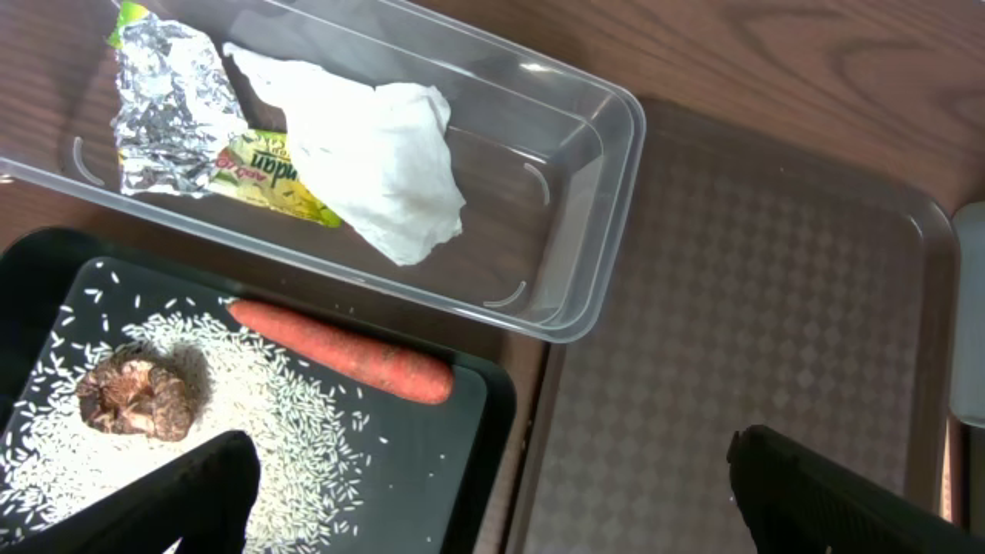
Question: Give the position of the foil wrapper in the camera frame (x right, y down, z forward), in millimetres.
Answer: [-181, -89, 282]

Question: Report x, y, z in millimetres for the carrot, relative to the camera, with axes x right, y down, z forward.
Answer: [-59, 51, 284]

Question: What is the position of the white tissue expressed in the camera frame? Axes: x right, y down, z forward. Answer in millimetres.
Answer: [-75, -75, 291]

